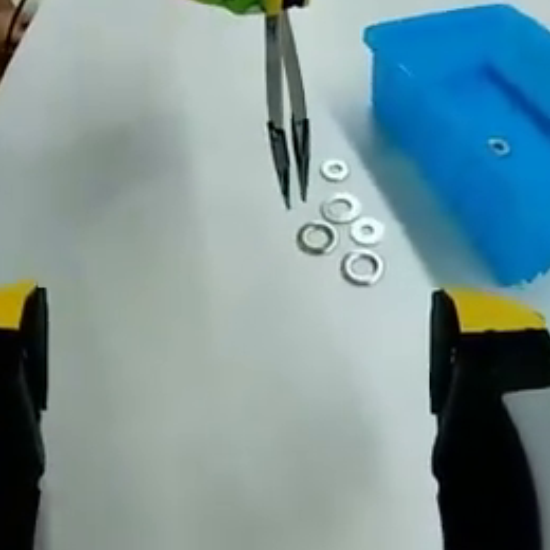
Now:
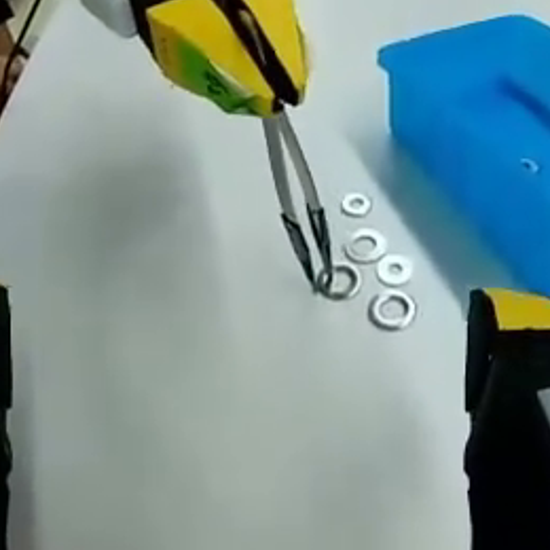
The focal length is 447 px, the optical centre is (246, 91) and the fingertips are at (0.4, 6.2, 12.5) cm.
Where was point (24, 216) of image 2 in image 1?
[23, 176]
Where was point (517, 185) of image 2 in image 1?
[486, 163]
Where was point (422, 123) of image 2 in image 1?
[402, 100]
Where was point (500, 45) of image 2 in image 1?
[482, 32]
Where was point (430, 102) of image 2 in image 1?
[411, 81]
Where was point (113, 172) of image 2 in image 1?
[106, 137]
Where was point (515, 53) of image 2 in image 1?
[496, 41]
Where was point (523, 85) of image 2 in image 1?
[503, 72]
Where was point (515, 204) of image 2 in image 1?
[483, 180]
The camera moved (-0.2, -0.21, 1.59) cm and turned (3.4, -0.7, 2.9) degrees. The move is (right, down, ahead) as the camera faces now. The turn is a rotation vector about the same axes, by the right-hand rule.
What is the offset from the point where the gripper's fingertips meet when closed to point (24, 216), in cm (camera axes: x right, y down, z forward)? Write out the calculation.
In image 1: (23, 176)
Lens distortion: too large to triangulate
Depth by eye ~ 24.0 cm
Right of the camera ~ -13.5 cm
Down from the camera ~ 7.6 cm
From the fingertips = (right, down, depth) - fingertips = (-13.5, 7.6, 24.0) - (0.4, 6.2, 12.5) = (-13.9, 1.4, 11.5) cm
Between the fingers? no
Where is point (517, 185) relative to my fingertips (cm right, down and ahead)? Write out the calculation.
In image 1: (486, 163)
Lens distortion: too large to triangulate
Depth by eye ~ 14.6 cm
Right of the camera ~ 10.4 cm
Down from the camera ~ 3.6 cm
From the fingertips = (right, down, depth) - fingertips = (10.4, 3.6, 14.6) - (0.4, 6.2, 12.5) = (10.0, -2.6, 2.1) cm
Between the fingers? no
